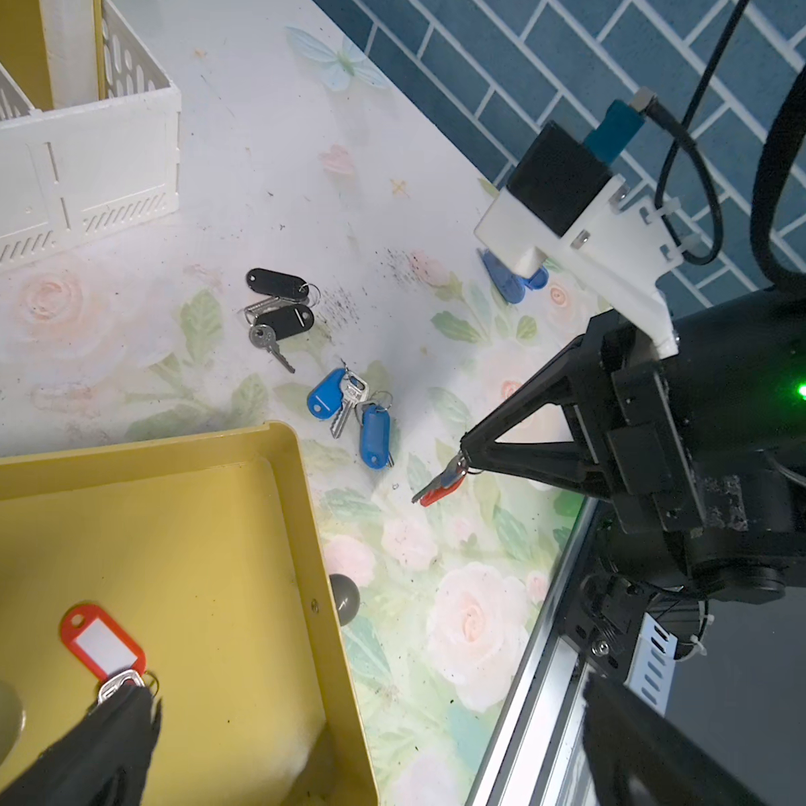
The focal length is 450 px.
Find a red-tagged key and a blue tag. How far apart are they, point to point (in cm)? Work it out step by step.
Red-tagged key: at (93, 636), depth ≈ 23.7 cm
Blue tag: at (375, 434), depth ≈ 34.2 cm
Gap across the image ≈ 17.9 cm
Depth gap = 34.2 - 23.7 = 10.5 cm
Distance = sqrt(gap across the image^2 + depth gap^2) = sqrt(17.9^2 + 10.5^2) = 20.8 cm
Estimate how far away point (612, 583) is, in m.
0.38
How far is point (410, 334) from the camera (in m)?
0.40
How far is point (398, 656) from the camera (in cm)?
30.1
